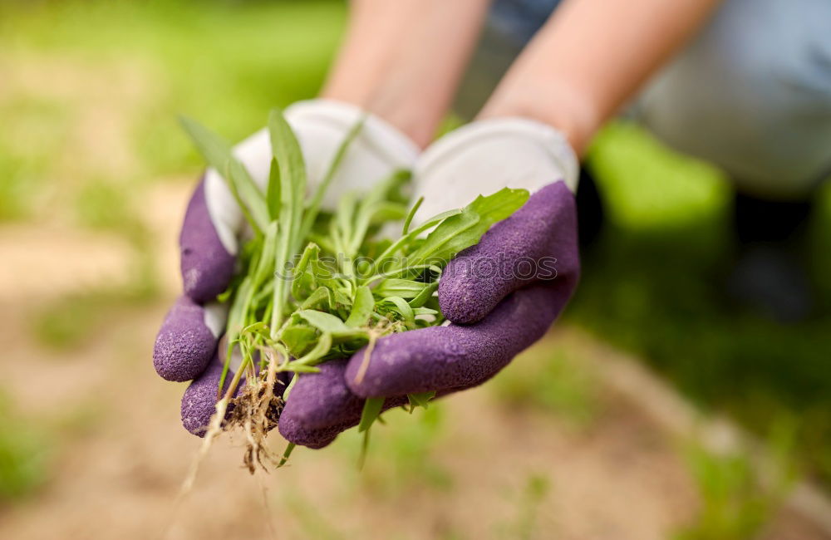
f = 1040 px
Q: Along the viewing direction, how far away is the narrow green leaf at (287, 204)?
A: about 50.6 cm
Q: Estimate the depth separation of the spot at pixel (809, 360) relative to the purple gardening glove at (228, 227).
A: about 24.3 cm
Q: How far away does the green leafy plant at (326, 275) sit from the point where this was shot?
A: about 46.7 cm
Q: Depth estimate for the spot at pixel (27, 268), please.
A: about 84.3 cm
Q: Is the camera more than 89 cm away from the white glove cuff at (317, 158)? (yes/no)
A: no
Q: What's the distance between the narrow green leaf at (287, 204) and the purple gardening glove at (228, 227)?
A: about 3.5 cm
